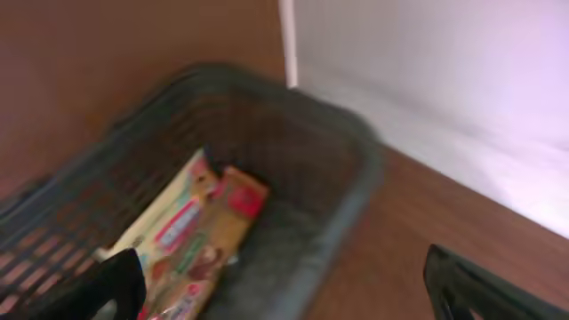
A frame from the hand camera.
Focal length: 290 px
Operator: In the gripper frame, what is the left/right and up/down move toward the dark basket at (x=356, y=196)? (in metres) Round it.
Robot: right: 0.07 m; down: 0.08 m
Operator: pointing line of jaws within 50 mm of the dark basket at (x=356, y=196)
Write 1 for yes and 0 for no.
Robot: 0
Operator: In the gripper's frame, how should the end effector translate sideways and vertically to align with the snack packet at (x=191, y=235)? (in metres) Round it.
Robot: left: 0.15 m; down: 0.24 m
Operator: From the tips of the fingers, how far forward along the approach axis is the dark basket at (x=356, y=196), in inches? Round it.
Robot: approx. 7 in
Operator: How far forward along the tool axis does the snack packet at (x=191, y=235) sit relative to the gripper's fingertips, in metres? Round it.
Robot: approx. 0.29 m
